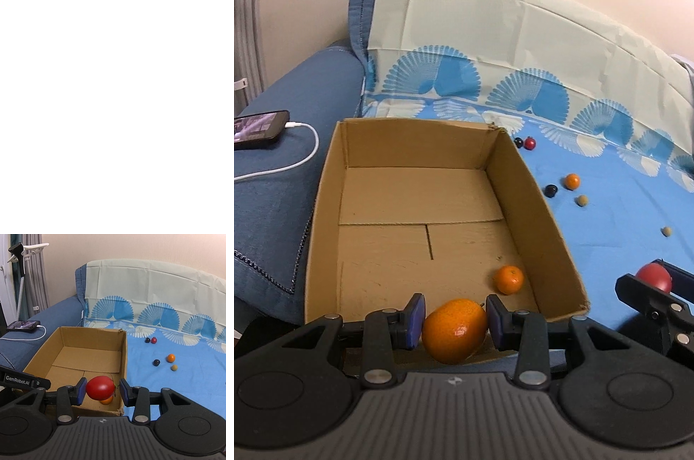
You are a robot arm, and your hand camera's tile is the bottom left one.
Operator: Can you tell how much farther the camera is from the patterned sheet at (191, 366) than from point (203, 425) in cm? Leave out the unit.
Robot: 47.7
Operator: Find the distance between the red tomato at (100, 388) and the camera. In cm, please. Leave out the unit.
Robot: 12.6
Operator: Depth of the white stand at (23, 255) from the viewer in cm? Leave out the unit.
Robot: 53.8
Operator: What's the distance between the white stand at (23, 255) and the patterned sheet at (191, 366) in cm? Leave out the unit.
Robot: 117.6
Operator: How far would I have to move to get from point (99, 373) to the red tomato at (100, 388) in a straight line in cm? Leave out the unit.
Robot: 33.7
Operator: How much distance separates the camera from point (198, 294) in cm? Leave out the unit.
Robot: 64.3
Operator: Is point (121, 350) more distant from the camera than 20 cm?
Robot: yes
